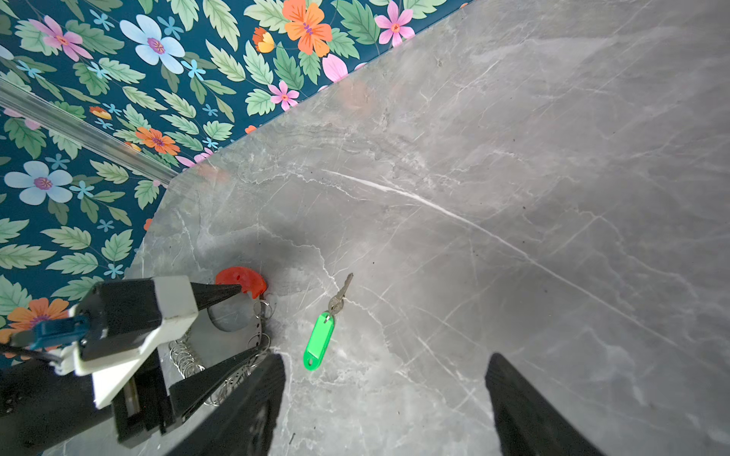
Is the robot hand farther left than the green tag?
A. No B. Yes
A
As the camera sees it, how much left or right, up or down, and forward or back does the key at pixel (335, 304) need to travel to get to the green tag at pixel (323, 330)?
A. 1.1 centimetres to the left / 2.1 centimetres down / 0.6 centimetres back B. 1.1 centimetres to the left / 2.1 centimetres up / 0.6 centimetres back
A
